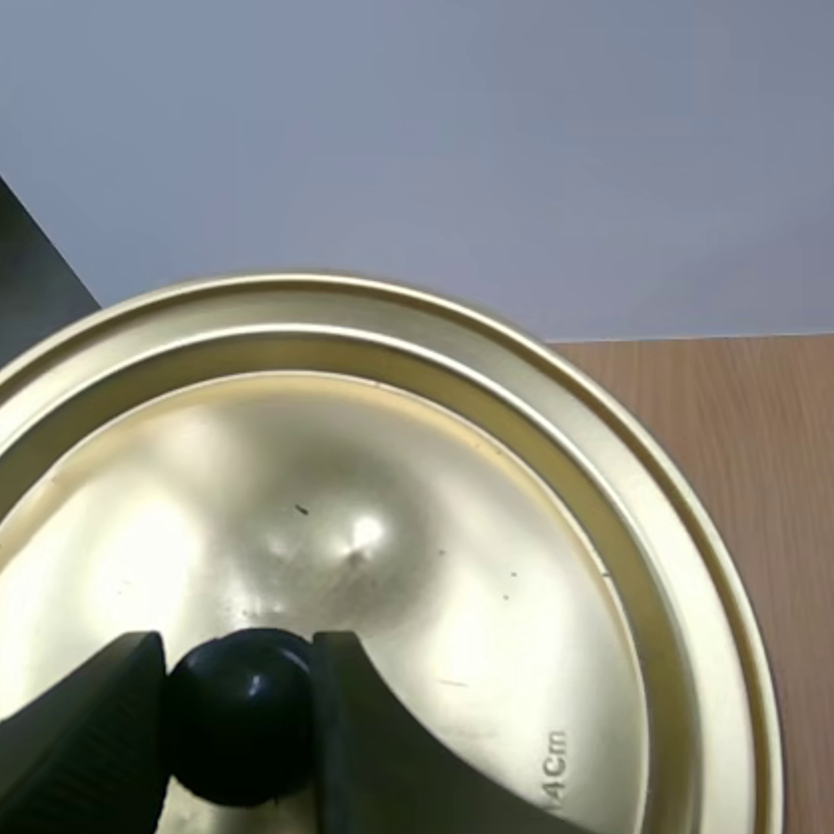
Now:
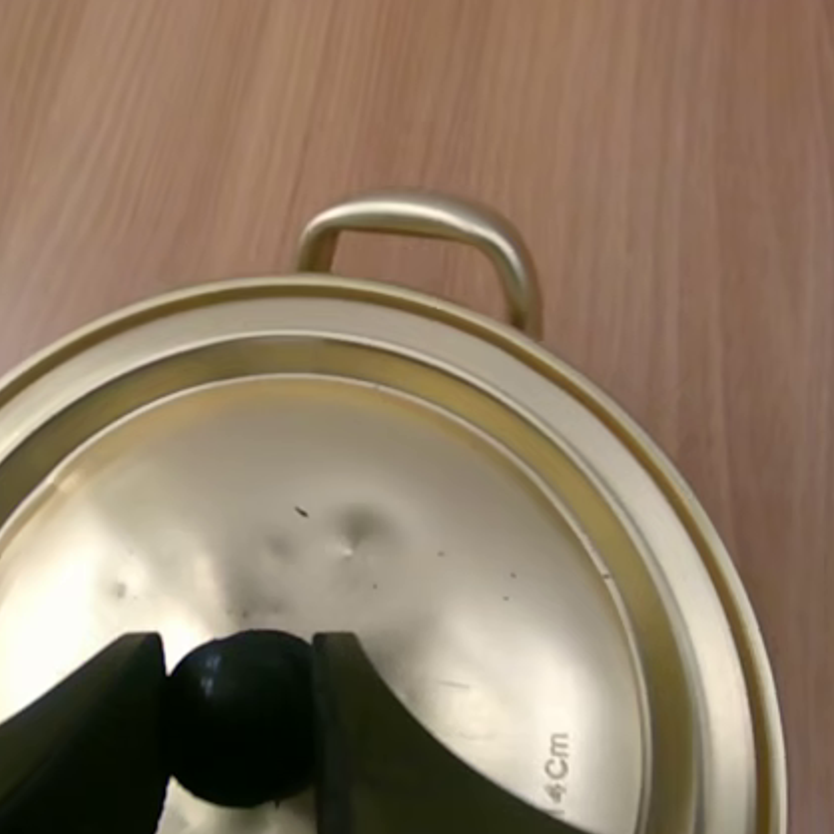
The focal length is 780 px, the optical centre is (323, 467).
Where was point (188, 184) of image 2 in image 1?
hidden
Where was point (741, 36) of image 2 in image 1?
[659, 430]
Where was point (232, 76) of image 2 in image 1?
hidden
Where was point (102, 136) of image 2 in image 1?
hidden
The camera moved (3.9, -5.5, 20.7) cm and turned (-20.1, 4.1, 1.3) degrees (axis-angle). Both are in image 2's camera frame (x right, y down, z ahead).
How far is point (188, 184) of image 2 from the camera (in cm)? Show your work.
Same point in image 1: hidden, so can't triangulate
Depth by eye ≈ 27.6 cm
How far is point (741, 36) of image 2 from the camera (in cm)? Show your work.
Same point in image 1: (659, 430)
Lens distortion: small
Without the rotation = (659, 430) rotated by (20.1, -4.1, -1.3) degrees = (615, 137)
Shift in x = 615 − 741 = -126 px
Pixels from centre = 615 − 323 = 292 px
Depth = (focal length × move right − pixels from centre × move ahead) ÷ shift = (780 × 3.9 − 292 × 20.7) ÷ (-126) = (3042 − 6044.4) ÷ (-126) = -3002.4 ÷ (-126) = 23.8 cm
